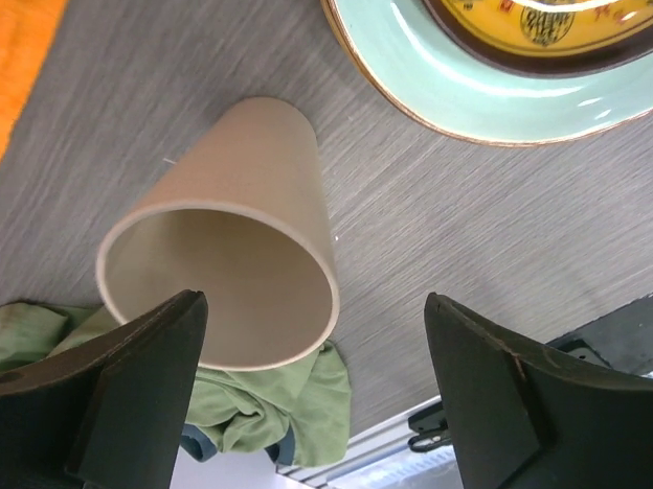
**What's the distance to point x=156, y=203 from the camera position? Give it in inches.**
roughly 4.9 in

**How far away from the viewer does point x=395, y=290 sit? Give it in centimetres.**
roughly 32.5 cm

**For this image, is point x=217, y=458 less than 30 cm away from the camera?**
no

